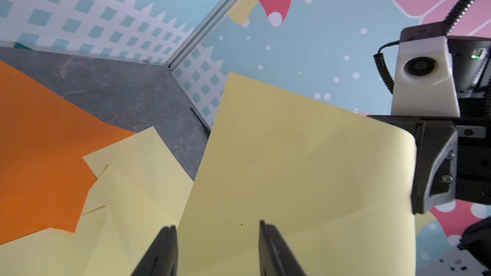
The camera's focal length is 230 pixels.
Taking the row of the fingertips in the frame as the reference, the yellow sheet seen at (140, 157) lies above it.
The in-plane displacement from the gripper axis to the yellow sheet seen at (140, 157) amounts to 0.142 metres left and 0.180 metres down.
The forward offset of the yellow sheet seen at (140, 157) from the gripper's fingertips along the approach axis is 0.289 metres.
